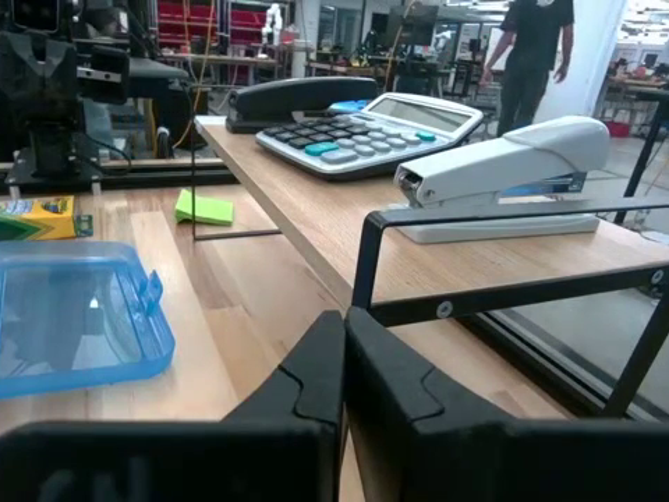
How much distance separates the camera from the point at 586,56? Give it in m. 2.943 m
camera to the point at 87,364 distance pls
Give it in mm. 313 mm
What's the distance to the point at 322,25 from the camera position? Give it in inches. 117.3 in
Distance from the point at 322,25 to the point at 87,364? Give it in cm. 309.4 cm
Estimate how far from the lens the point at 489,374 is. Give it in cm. 37.1 cm
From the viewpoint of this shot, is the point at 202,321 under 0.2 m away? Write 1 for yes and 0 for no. 0
